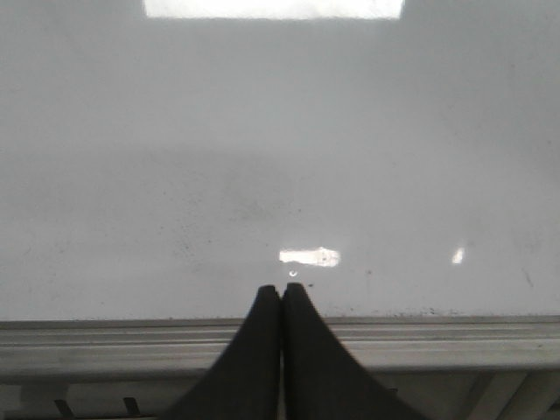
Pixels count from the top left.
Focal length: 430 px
Camera-to-spot at pixel (159, 57) range?
(1) 0.177 meters (2) 0.328 meters (3) 0.096 meters (4) 0.607 meters
(1)
Camera-to-spot at pixel (277, 309) range?
(1) 0.097 meters (2) 0.065 meters
(1)
Camera-to-spot at pixel (47, 52) range?
(1) 0.079 meters (2) 0.036 meters (3) 0.175 meters
(3)
Camera-to-spot at pixel (56, 286) range?
(1) 0.227 meters (2) 0.162 meters
(2)
Camera-to-spot at pixel (309, 68) range?
(1) 0.084 meters (2) 0.179 meters
(2)
